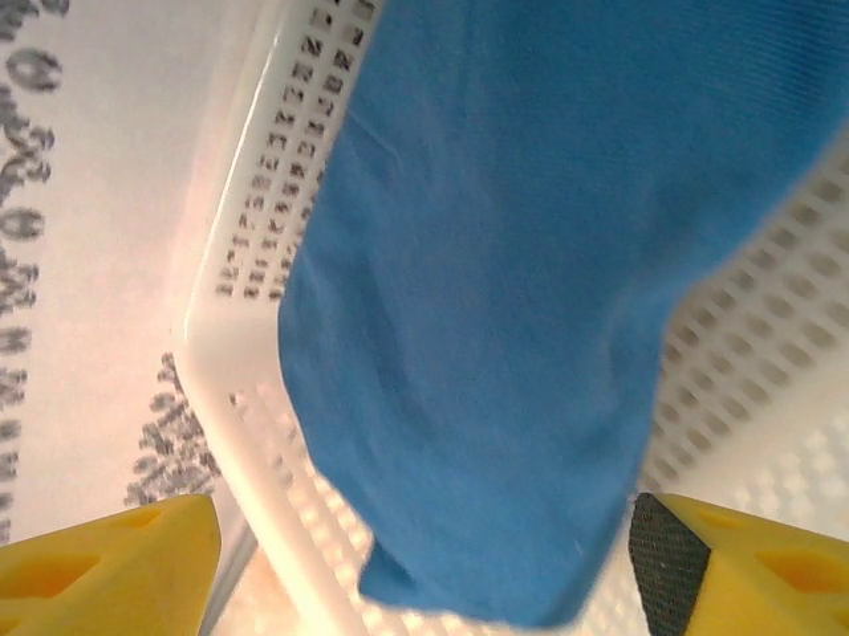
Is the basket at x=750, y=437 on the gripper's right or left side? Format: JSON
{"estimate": "right"}
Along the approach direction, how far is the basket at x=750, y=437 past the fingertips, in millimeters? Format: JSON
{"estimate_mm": 91}
